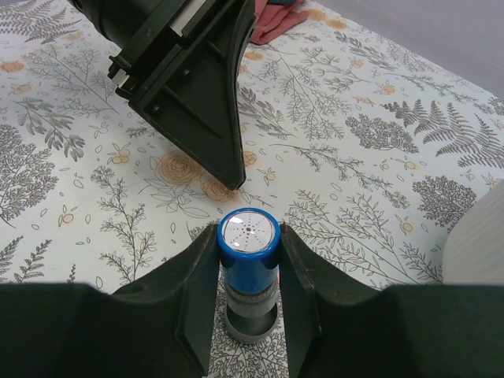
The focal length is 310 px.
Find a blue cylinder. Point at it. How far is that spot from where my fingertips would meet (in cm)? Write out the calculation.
Where the fingertips would meet: at (249, 232), depth ≈ 14.9 cm
Blue cylinder: at (249, 230), depth ≈ 13.1 cm
Ahead = object depth − fingertip depth = 13.1 − 14.9 = -1.8 cm
Right of the fingertips ≈ 0.0 cm
Down from the fingertips ≈ -0.3 cm
Distance = √(ahead² + right² + down²) = √((-1.8)² + 0.0² + (-0.3)²) = 1.8 cm
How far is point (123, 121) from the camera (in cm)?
29.1
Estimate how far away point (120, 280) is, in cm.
20.0
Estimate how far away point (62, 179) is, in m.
0.244
